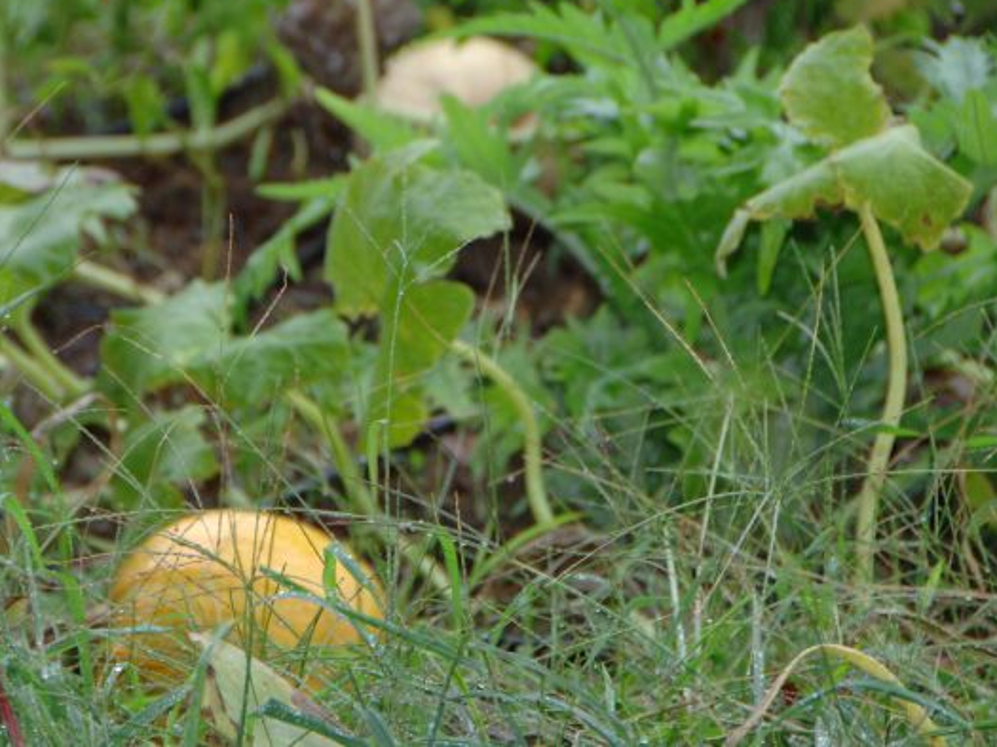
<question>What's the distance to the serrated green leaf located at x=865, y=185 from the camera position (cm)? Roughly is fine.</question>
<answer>It's about 212 cm away.</answer>
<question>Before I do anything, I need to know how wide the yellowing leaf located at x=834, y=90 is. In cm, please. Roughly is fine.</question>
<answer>10 cm wide.</answer>
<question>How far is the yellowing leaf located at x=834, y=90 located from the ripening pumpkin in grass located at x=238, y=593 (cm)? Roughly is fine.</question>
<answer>About 64 cm apart.</answer>
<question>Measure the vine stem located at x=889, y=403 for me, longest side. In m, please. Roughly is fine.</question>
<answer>It's about 0.29 m long.</answer>
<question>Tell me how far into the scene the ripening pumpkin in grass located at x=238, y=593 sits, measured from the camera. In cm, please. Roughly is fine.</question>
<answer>Estimated at 205 cm.</answer>
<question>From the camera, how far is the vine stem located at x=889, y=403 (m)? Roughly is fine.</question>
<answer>Estimated at 2.06 m.</answer>
